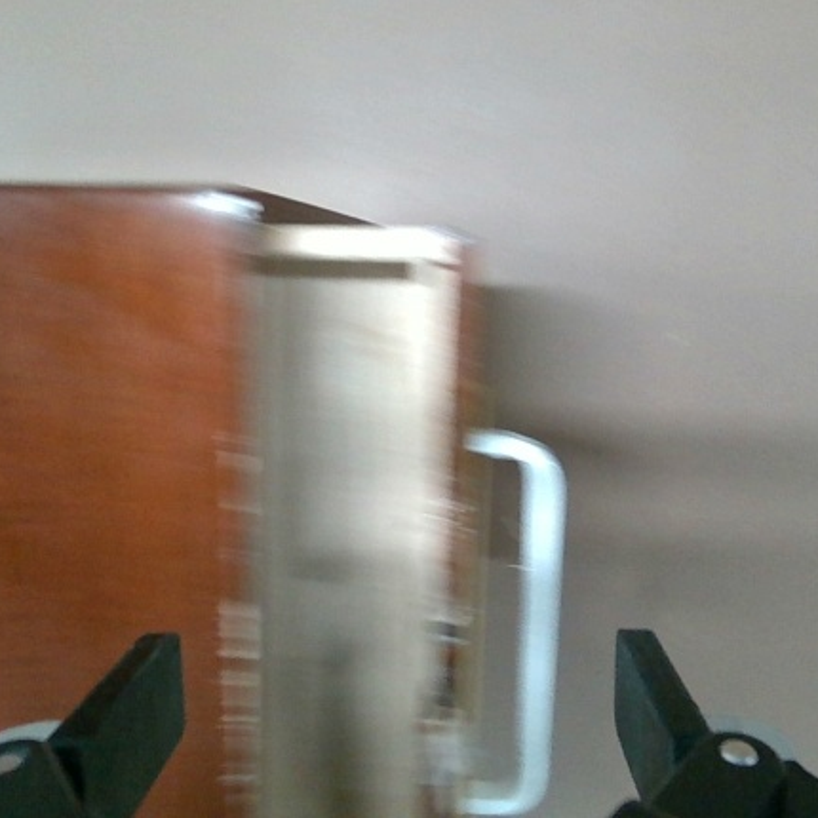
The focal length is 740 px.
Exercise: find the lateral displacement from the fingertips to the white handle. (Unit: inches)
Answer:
2.0 inches to the right
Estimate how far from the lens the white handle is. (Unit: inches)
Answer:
About 12.1 inches
